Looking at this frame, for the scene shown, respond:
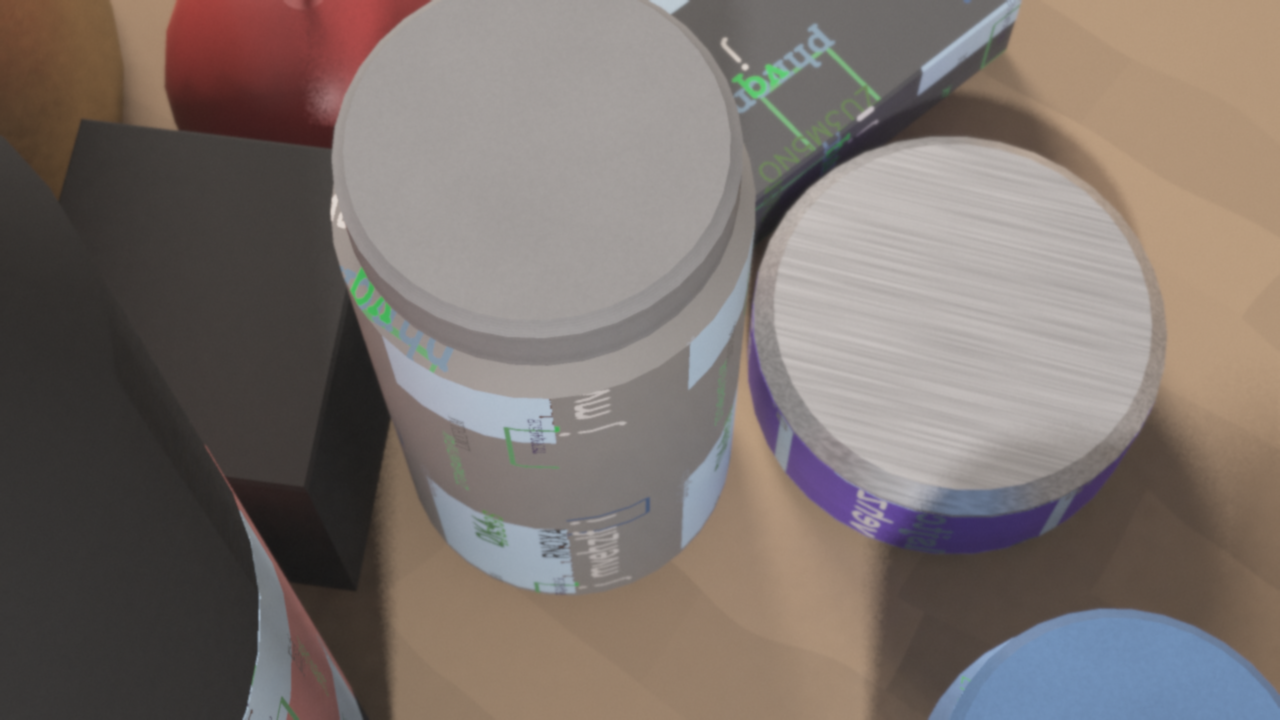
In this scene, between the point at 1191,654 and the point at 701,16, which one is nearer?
the point at 1191,654

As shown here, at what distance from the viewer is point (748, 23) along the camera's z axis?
1.484 ft

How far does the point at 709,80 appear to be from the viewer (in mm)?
317

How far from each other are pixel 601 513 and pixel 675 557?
0.061 meters

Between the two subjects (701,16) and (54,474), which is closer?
(54,474)

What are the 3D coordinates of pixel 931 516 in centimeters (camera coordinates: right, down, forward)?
(5.8, 3.1, 40.6)

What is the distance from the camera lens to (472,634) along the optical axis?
1.398 feet

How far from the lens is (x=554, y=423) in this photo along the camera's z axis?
32.8cm

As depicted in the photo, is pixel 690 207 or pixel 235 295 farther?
pixel 235 295

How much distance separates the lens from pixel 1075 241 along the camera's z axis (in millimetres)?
421

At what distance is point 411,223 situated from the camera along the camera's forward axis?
0.308 metres

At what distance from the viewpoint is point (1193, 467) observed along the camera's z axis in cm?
43.9

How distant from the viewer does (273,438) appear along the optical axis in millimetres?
371

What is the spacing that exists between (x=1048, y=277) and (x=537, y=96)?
0.145 meters

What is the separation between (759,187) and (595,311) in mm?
142

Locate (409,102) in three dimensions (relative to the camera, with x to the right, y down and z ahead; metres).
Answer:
(-0.036, -0.040, 0.315)

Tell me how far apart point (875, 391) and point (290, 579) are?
0.128 meters
